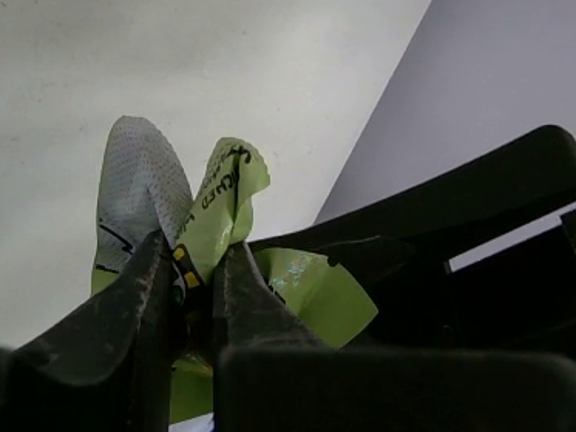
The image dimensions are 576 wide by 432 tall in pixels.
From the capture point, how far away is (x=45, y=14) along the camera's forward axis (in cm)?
20.9

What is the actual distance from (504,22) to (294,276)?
61.8 cm

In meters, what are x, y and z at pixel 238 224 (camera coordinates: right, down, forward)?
(-0.011, 0.002, 0.130)

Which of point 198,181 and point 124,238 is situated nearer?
point 124,238

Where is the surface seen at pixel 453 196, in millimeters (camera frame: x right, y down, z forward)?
(46, -6, 177)

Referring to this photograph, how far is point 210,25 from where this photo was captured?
311mm

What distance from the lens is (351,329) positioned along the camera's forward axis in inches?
6.67

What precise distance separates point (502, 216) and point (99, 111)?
18.2cm

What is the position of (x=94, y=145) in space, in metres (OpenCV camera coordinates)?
(-0.093, -0.034, 0.283)

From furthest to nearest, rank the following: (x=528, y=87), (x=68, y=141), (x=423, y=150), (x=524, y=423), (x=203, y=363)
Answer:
(x=423, y=150)
(x=528, y=87)
(x=68, y=141)
(x=203, y=363)
(x=524, y=423)

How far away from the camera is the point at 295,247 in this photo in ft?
0.58

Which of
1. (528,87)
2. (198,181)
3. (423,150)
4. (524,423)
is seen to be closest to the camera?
(524,423)

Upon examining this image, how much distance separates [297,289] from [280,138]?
35.2 cm

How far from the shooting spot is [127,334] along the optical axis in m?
0.08

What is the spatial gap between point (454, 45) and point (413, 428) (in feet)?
2.39

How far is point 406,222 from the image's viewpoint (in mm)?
177

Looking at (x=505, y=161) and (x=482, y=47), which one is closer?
(x=505, y=161)

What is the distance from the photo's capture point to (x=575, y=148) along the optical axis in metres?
0.17

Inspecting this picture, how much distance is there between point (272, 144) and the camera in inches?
19.25

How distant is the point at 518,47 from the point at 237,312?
2.204 ft

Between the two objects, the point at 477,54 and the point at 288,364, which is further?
the point at 477,54

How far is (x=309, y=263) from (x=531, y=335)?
0.220 ft

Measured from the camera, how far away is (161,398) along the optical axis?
4.33 inches
